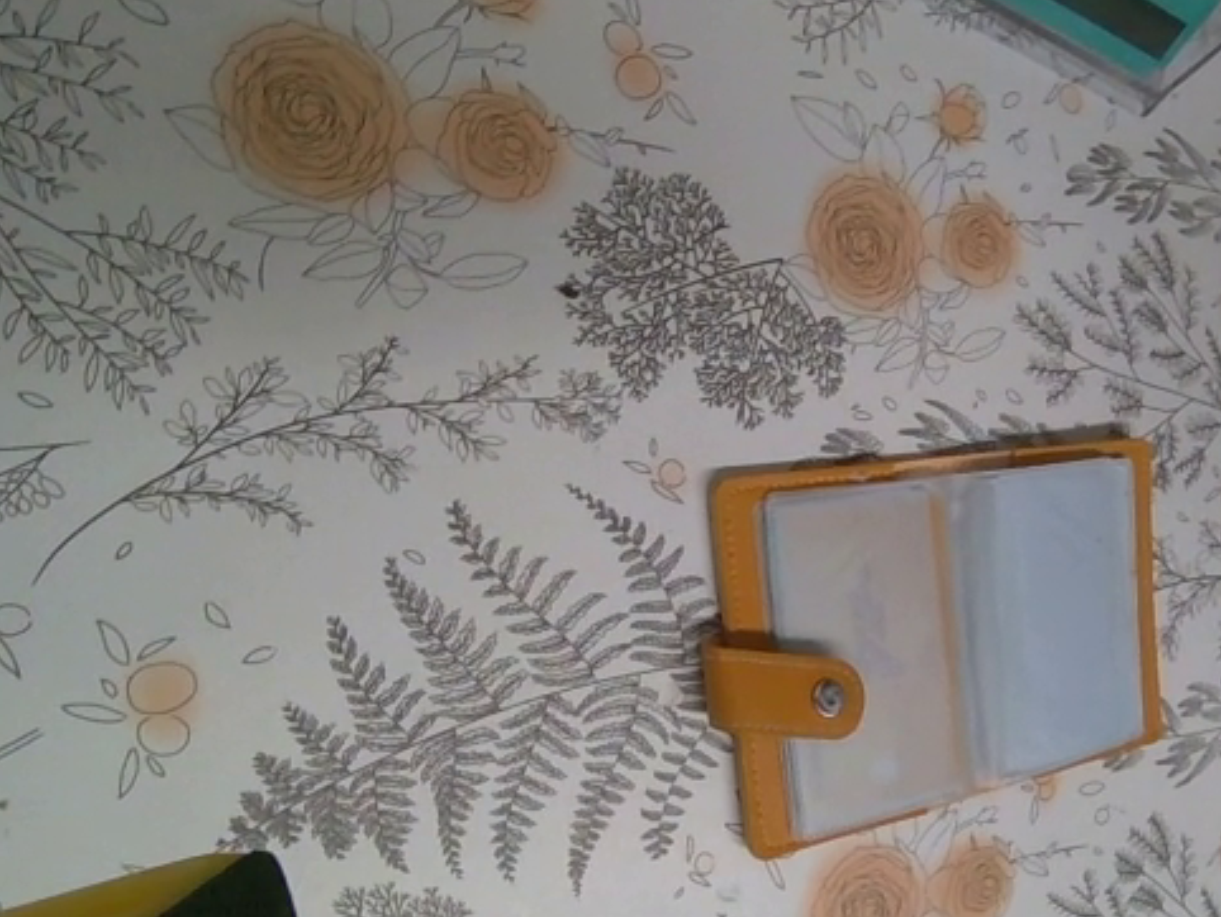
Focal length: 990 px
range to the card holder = 286 mm
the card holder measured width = 101 mm
